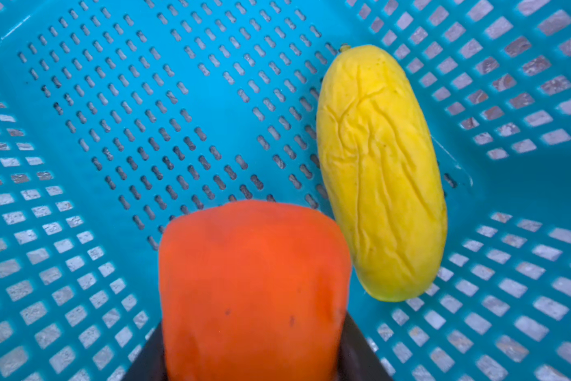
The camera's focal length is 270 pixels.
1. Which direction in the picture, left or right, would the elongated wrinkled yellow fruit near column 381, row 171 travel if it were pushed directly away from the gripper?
right
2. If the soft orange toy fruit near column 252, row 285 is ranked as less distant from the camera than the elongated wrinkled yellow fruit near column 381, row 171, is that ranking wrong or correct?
correct
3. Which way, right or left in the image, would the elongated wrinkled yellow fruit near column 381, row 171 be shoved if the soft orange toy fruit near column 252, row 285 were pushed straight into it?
right
